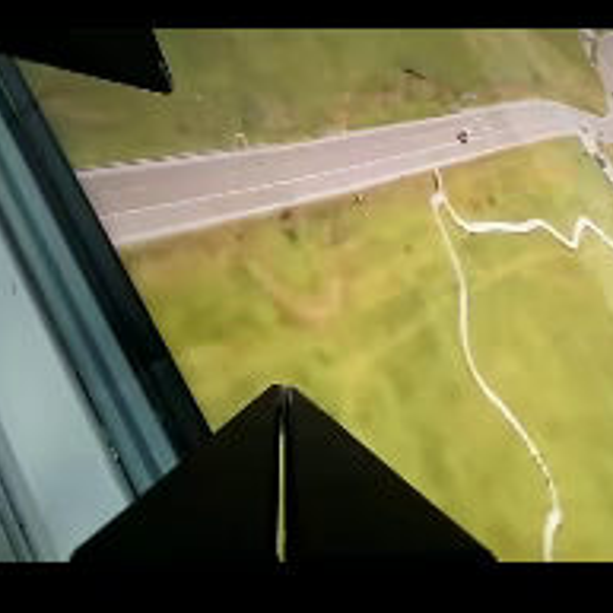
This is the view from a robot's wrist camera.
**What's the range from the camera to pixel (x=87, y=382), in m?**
Estimated at 0.540 m.

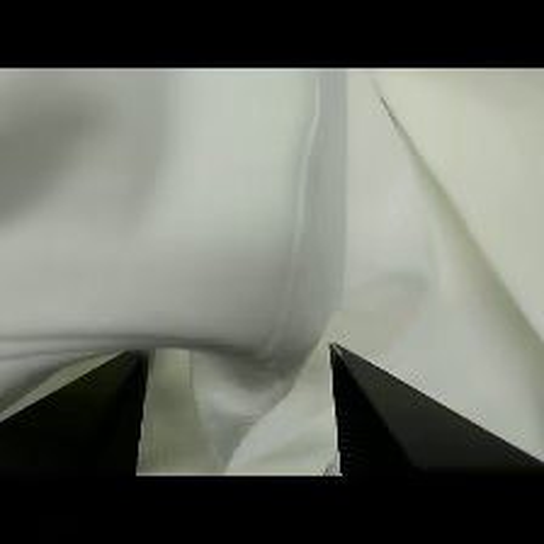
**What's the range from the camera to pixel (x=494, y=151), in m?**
Estimated at 0.209 m.

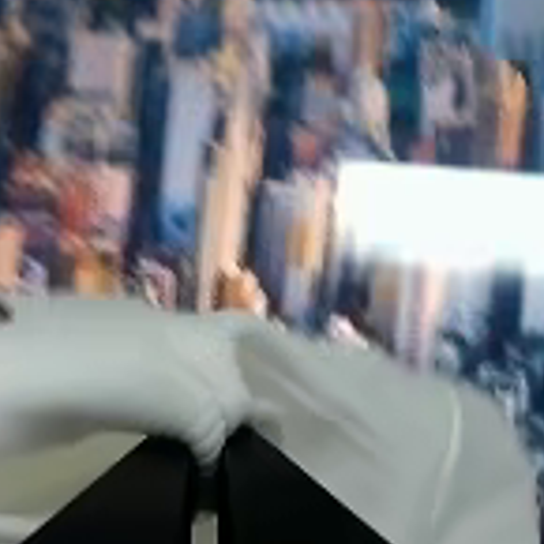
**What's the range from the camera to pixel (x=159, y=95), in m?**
Estimated at 0.640 m.

